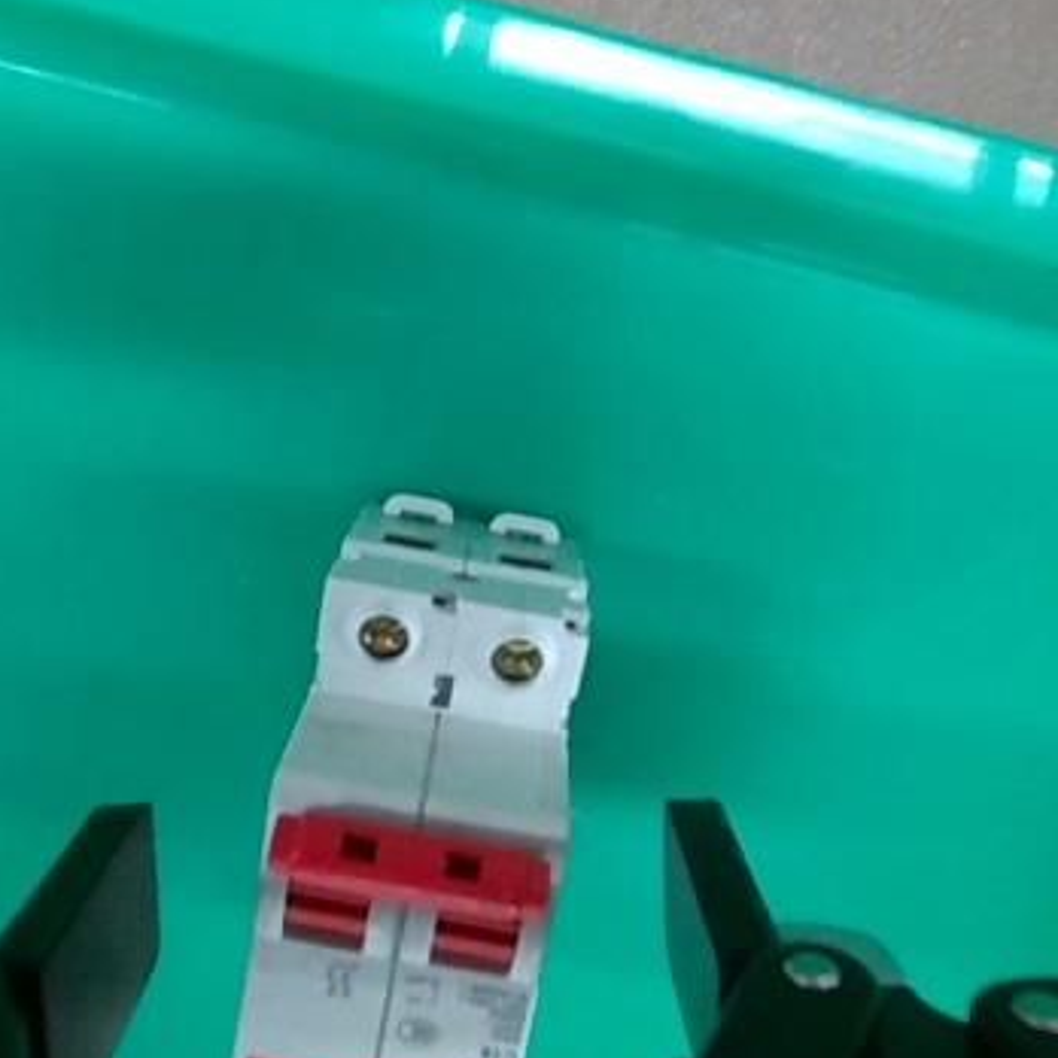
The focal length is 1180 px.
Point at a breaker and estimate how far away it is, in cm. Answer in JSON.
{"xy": [421, 807], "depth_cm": 13.4}
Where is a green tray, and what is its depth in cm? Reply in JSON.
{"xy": [7, 253], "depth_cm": 18.7}
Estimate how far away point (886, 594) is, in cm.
19.3
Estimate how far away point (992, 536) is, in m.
0.19
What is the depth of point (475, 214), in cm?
18.3
